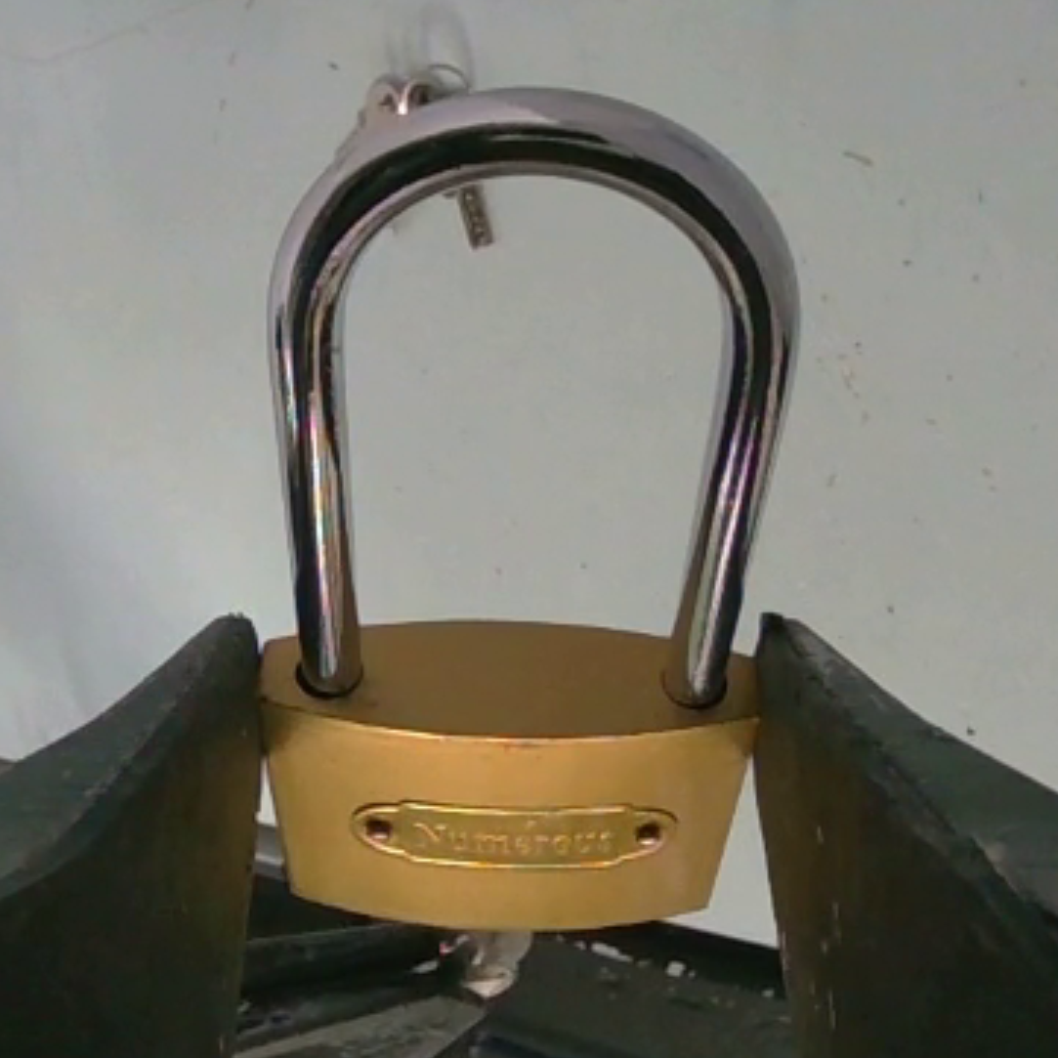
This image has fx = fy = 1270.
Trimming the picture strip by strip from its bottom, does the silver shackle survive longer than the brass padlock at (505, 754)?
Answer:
yes
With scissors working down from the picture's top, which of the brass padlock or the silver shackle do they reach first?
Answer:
the silver shackle
